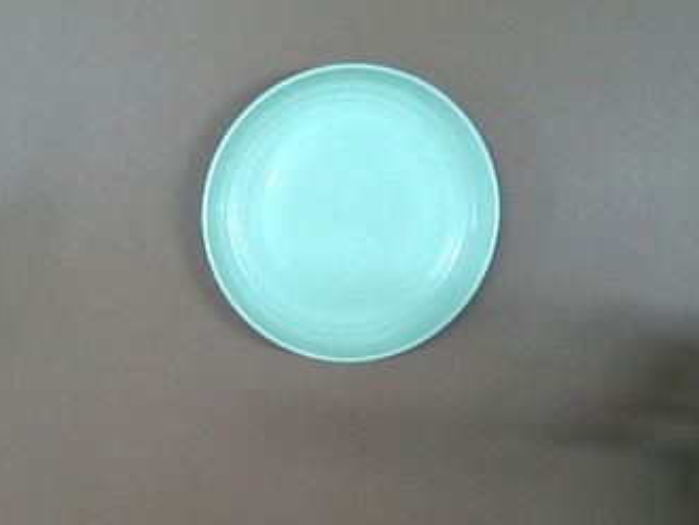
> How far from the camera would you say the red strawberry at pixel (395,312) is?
red strawberry not found
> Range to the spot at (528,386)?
613 mm
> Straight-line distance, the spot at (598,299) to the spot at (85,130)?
381 mm
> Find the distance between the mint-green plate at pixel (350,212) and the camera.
581 mm
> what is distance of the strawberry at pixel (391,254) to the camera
not in view
